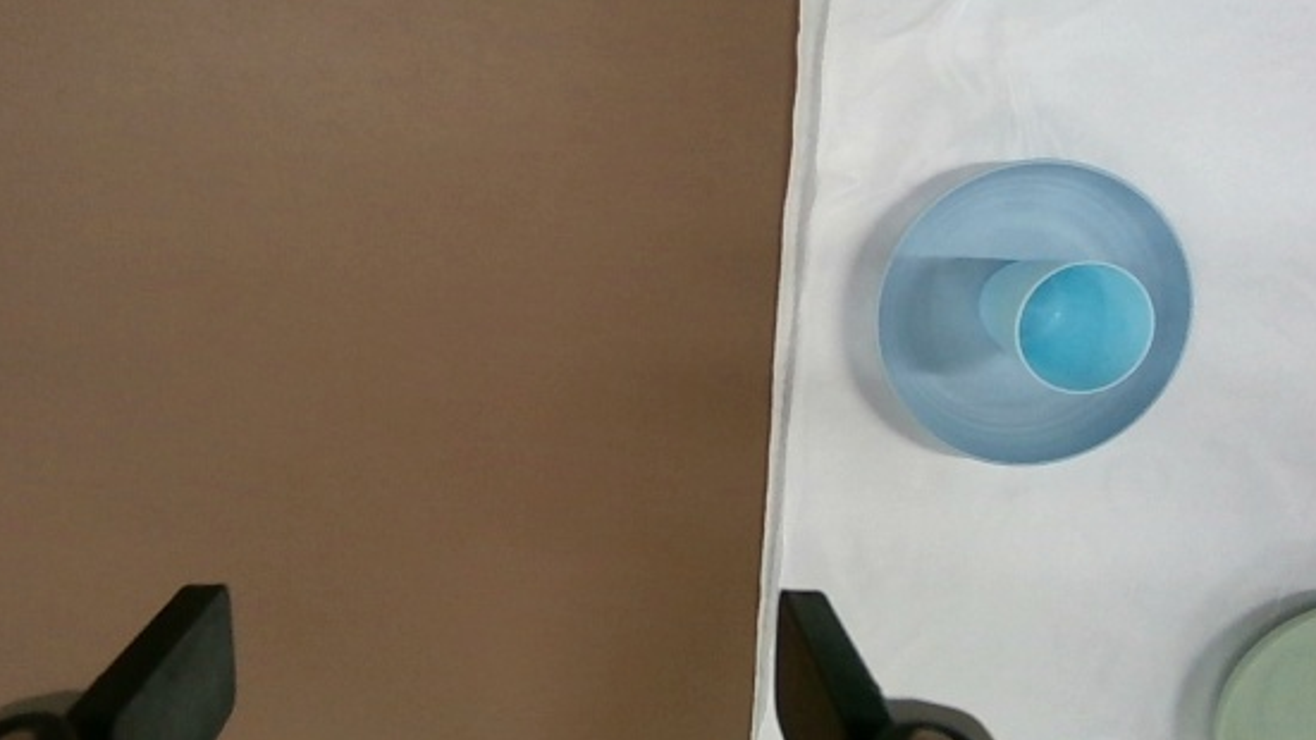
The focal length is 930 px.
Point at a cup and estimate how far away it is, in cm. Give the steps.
Position in the image: (1071, 318)
Edges: (1067, 261), (1067, 392)
Apparent span = 392 - 261 = 131 px
Real span ≈ 7.9 cm
Depth = focal length × real span / apparent span = 930 × 7.9 / 131 = 56.1 cm
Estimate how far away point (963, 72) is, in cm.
58.4
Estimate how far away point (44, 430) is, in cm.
64.9
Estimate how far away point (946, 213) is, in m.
0.593
